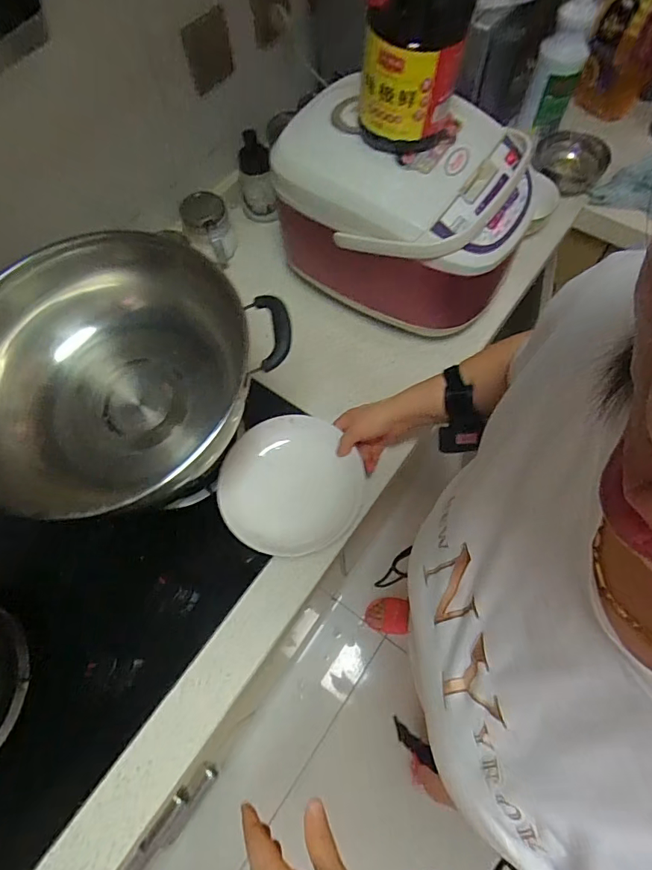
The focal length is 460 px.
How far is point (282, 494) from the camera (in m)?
0.65
